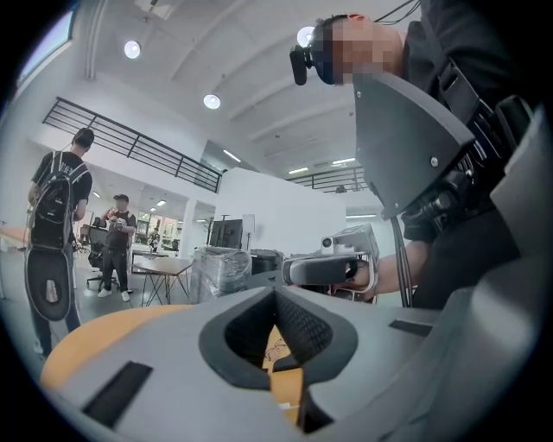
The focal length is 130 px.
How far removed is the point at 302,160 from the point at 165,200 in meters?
8.477

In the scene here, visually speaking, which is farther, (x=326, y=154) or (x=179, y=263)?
(x=326, y=154)

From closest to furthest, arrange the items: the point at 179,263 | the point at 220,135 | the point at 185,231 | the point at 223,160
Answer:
the point at 179,263 < the point at 185,231 < the point at 220,135 < the point at 223,160

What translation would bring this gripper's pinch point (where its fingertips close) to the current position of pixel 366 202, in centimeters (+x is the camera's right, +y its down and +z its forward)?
(346.2, -63.3, 423.8)

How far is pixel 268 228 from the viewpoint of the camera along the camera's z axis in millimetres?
3923

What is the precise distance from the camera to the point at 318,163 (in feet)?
28.045

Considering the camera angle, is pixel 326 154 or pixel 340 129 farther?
pixel 326 154

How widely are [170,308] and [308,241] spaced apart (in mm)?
2968

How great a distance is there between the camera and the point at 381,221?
196.59 inches

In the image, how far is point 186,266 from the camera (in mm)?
2095

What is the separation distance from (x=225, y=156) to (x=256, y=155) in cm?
191.1

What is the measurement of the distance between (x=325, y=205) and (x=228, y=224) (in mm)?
3010

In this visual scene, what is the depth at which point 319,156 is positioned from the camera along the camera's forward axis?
7.898 meters

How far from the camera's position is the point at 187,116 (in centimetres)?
436.1

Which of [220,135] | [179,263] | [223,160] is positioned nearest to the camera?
[179,263]

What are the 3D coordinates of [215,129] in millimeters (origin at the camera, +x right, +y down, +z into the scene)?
(-3077, -4556, 5565)

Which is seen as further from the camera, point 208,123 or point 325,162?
point 325,162

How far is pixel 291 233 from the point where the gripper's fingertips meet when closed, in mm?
3420

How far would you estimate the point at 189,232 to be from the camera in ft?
15.860

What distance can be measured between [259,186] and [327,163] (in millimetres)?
6350

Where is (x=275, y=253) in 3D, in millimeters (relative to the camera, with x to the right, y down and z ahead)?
(-10, 765, 2709)

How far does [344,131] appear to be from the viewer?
5.713 metres

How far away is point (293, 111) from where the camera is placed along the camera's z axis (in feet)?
16.896

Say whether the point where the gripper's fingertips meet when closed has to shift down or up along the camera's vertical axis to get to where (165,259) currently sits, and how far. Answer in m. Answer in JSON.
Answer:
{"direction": "down", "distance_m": 0.857}

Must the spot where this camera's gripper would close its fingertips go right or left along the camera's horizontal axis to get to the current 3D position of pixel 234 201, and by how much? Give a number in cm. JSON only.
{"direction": "left", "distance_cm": 165.0}

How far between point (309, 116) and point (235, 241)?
6.494 meters

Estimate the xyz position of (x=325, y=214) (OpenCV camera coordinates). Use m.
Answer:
(1.247, -0.078, 3.141)
